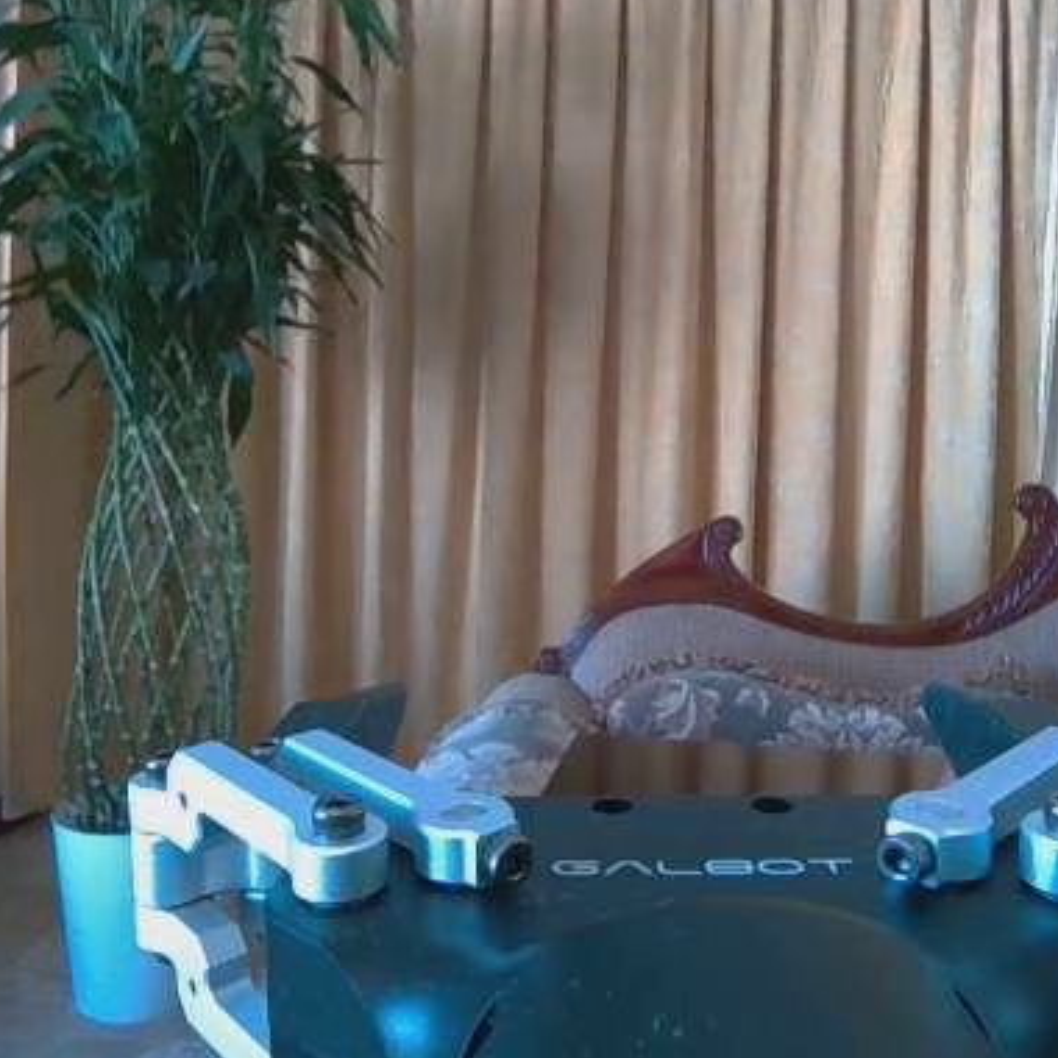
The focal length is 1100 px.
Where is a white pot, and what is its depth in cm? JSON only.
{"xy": [121, 984], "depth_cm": 188.9}
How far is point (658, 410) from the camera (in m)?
2.57
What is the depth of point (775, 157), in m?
2.53
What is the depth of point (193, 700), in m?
2.11
